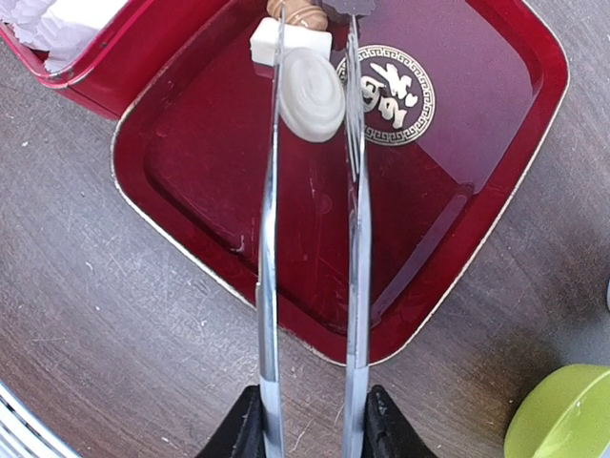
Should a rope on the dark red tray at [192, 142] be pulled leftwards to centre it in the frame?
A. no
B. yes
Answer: A
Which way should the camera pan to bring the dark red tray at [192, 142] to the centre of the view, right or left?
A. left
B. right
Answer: A
